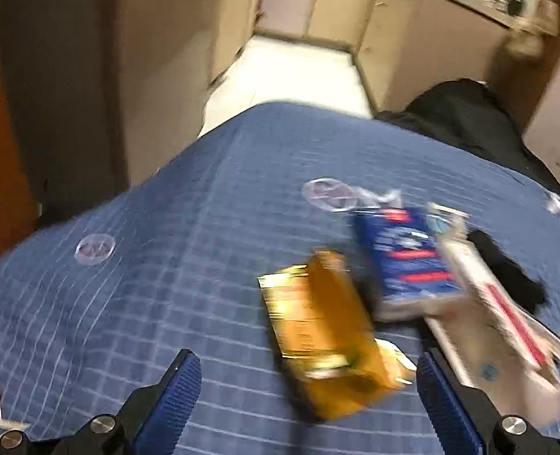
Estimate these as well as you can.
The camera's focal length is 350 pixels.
**Question:** Along the viewing direction, how far away is the spot at pixel <327, 274>?
**Answer:** 7.9 inches

**Question:** What's the range from the camera to the spot at pixel <489, 284>?
**Answer:** 7.5 inches

**Question:** Tell me the distance from the viewpoint to the blue carton seen at <404, 261>.
**Answer:** 7.8 inches

**Question:** Is the crumpled gold wrapper seen at <327, 340> nearer the camera than the spot at pixel <423, 141>, or is it the reverse?
**Answer:** the crumpled gold wrapper seen at <327, 340>

**Question:** What's the range from the camera to the spot at pixel <193, 16>?
**Answer:** 35.2 inches

**Question:** Tell me: the spot at pixel <445, 11> or the spot at pixel <398, 193>, which is nearer the camera?
**Answer:** the spot at pixel <398, 193>

